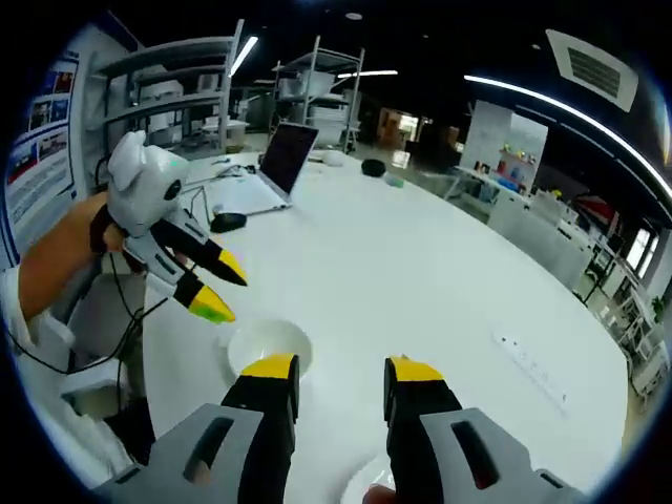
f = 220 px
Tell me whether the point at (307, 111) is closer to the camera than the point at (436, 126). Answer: Yes
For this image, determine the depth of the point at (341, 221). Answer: It's 63.8 centimeters away.
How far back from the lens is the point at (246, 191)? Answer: The depth is 69.4 centimeters.
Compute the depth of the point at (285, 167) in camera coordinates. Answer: 66.8 centimeters.
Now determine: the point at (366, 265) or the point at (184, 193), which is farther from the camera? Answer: The point at (184, 193) is further away.
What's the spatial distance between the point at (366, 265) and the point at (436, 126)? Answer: Roughly 555.3 centimeters in a straight line.
